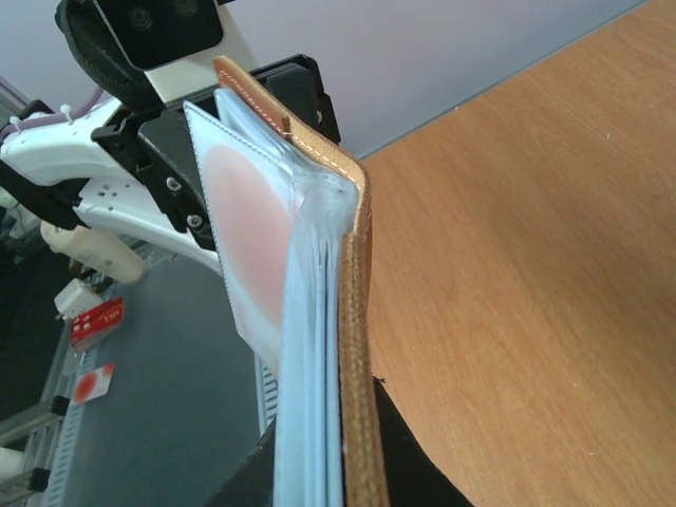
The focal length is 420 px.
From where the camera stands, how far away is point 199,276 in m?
0.726

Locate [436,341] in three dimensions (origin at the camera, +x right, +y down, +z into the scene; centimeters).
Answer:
(11.2, 10.0, 45.7)

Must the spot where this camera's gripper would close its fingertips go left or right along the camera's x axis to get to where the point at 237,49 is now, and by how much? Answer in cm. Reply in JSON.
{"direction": "left", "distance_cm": 4.5}

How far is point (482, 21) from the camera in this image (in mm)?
652

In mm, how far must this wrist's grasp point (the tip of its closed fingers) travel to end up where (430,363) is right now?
376

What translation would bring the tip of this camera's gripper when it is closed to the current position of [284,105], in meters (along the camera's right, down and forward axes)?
(-0.022, -0.096, 0.081)

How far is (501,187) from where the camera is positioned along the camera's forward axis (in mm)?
535

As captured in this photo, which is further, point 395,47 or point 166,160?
point 395,47

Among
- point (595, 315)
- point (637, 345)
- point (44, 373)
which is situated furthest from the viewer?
point (44, 373)

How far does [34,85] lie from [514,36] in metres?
0.746

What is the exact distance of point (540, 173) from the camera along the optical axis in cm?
51.9

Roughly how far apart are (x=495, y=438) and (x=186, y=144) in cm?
36.4

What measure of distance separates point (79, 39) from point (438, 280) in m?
0.411

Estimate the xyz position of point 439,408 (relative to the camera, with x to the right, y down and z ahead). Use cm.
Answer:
(10.5, 15.8, 41.5)

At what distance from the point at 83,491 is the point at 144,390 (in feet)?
0.479

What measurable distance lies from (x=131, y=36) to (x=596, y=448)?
423 mm

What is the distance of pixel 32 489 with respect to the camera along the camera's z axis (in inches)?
23.30

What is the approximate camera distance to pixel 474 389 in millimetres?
410

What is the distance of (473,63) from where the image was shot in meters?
0.701

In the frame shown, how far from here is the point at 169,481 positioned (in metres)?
0.511

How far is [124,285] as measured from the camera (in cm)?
82.3

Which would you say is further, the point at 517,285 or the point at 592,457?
the point at 517,285

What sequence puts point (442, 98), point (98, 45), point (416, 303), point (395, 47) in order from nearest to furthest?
point (98, 45) → point (416, 303) → point (395, 47) → point (442, 98)

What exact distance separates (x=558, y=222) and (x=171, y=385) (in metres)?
0.561

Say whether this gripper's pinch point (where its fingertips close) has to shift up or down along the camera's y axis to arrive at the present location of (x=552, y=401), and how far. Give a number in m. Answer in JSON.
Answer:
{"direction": "down", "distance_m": 0.103}

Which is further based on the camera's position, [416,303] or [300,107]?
[416,303]

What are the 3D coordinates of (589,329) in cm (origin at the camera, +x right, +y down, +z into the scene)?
(24.2, 7.5, 39.1)
